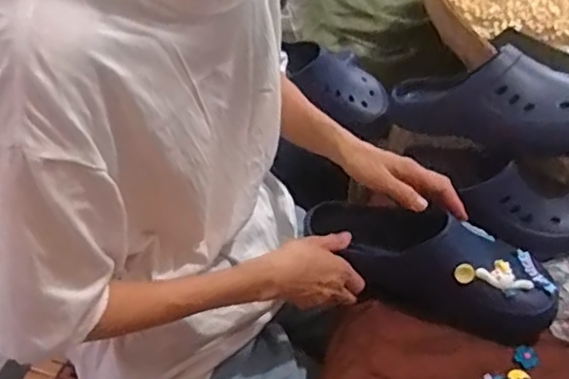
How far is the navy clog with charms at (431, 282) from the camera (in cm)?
69.2
